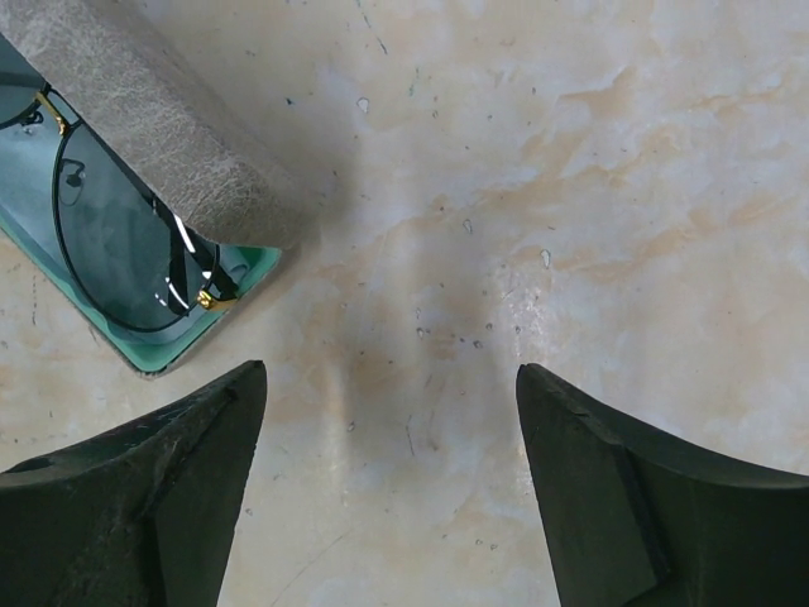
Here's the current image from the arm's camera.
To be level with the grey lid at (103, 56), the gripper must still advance 15 mm.
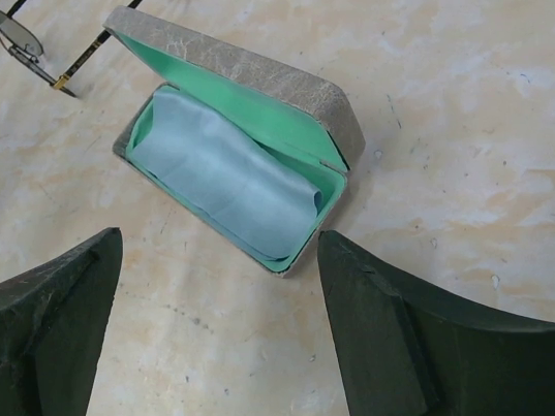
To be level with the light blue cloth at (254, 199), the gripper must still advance 69 mm.
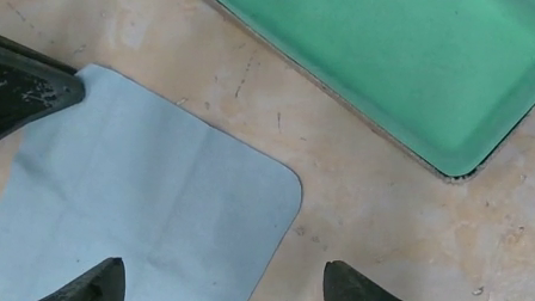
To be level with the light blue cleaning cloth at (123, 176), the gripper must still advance 71 mm.
